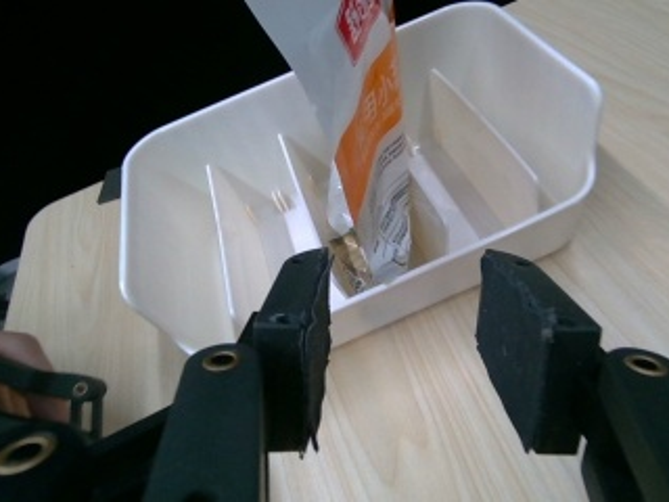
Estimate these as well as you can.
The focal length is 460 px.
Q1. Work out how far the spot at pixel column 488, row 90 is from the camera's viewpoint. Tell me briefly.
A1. Roughly 28.7 cm.

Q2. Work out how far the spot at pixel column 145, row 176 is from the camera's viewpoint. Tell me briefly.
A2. Roughly 27.1 cm.

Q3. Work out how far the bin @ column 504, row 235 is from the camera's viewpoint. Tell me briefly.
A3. Roughly 21.0 cm.

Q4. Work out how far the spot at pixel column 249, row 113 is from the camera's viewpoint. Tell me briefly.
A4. Roughly 28.2 cm.

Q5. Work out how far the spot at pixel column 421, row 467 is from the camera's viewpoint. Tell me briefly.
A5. Roughly 20.8 cm.

